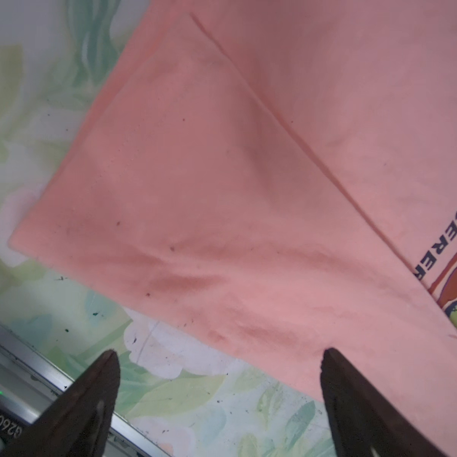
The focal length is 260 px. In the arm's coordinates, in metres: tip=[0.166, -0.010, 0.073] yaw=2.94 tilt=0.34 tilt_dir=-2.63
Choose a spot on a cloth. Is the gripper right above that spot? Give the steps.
Cloth: at (305, 153)
Spot straight below the gripper: (192, 285)
Error right in the picture ≈ 0.068 m
Error up in the picture ≈ 0.072 m
Picture right, in the arm's axes = (cos(yaw), sin(yaw)) = (cos(2.94), sin(2.94)) = (-0.980, 0.200)
Picture up, in the arm's axes = (-sin(yaw), cos(yaw)) = (-0.200, -0.980)
Move = error right · picture right + error up · picture up = 0.068 · (-0.980, 0.200) + 0.072 · (-0.200, -0.980) = (-0.081, -0.057) m
New position = tip + move = (0.166, -0.010) + (-0.081, -0.057) = (0.085, -0.067) m
Length of the move = √((-0.081)² + (-0.057)²) = 0.099 m
Lined up (within 0.02 m)? 0.099 ≥ 0.02, so no
